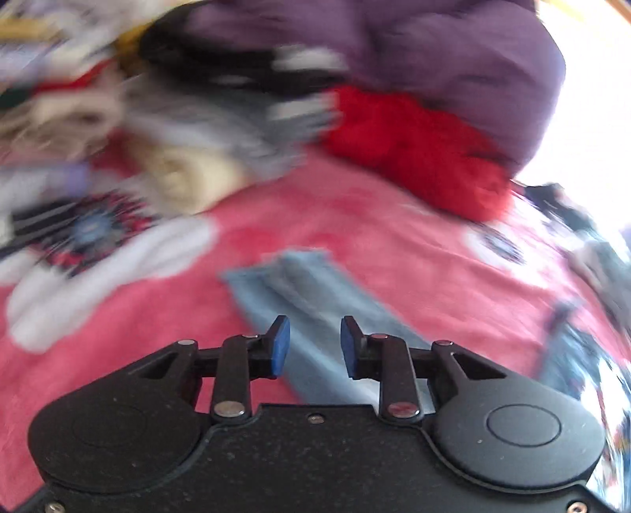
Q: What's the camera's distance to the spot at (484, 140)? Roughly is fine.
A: It's about 43 cm away.
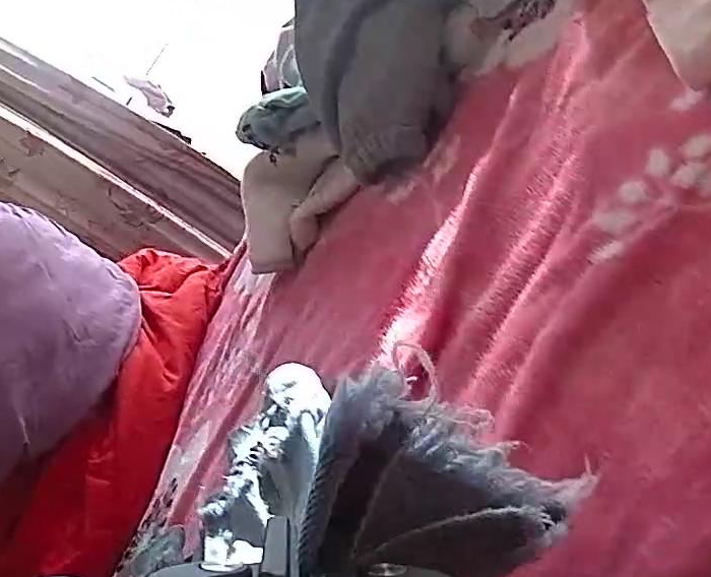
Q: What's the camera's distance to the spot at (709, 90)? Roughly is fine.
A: It's about 27 cm away.
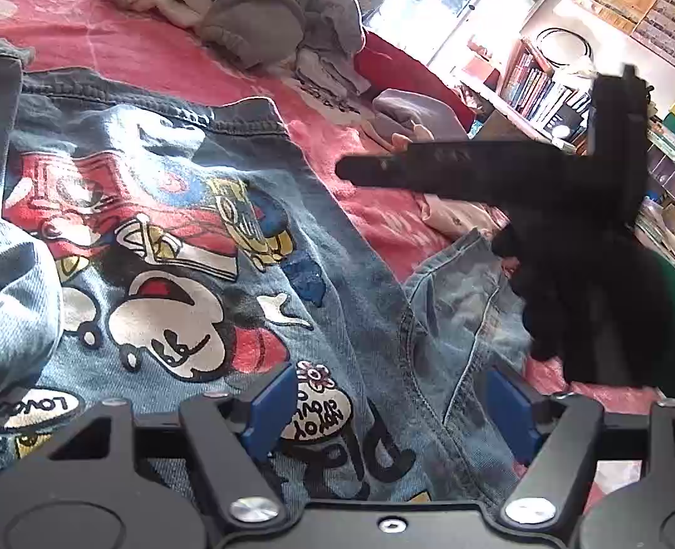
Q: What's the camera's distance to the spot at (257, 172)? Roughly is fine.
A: It's about 35 cm away.
